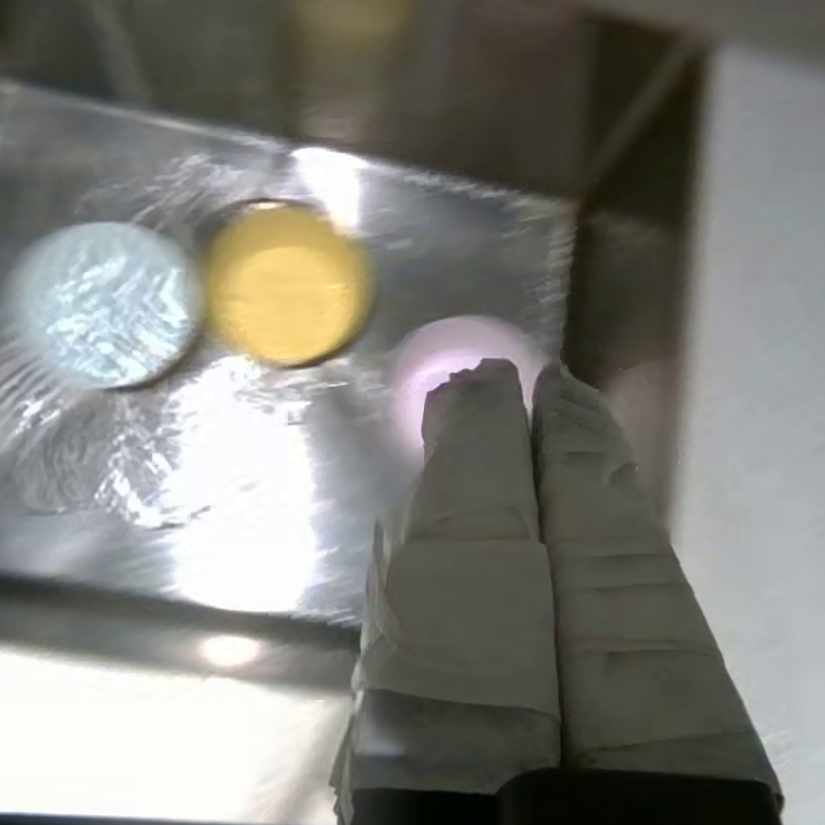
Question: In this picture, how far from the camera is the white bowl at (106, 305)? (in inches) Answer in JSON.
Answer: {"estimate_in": 22.5}

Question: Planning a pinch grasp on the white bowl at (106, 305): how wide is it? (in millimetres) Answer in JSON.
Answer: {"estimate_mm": 137}

